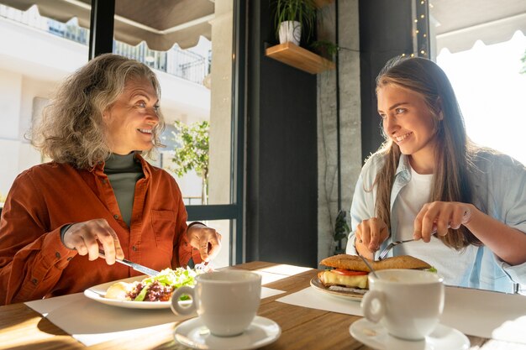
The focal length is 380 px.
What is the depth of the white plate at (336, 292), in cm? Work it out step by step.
Edge pixels: (309, 282), (362, 297)
True size: about 12.6 cm
Size in the image = sqrt((362 - 309)^2 + (297 - 282)^2) = 55 px
Depth = focal length * true size / size in the image = 380 * 12.6 / 55 = 87.1 cm
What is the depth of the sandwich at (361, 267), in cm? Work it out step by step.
Edge pixels: (321, 265), (433, 268)
True size: about 27.7 cm
Size in the image = sqrt((433 - 321)^2 + (268 - 265)^2) = 112 px
Depth = focal length * true size / size in the image = 380 * 27.7 / 112 = 94.0 cm
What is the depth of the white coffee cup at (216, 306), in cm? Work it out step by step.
Edge pixels: (171, 301), (260, 301)
True size: about 13.8 cm
Size in the image = 260 - 171 = 89 px
Depth = focal length * true size / size in the image = 380 * 13.8 / 89 = 58.9 cm
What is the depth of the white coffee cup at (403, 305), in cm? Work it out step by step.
Edge pixels: (361, 305), (444, 305)
True size: about 12.1 cm
Size in the image = 444 - 361 = 83 px
Depth = focal length * true size / size in the image = 380 * 12.1 / 83 = 55.4 cm
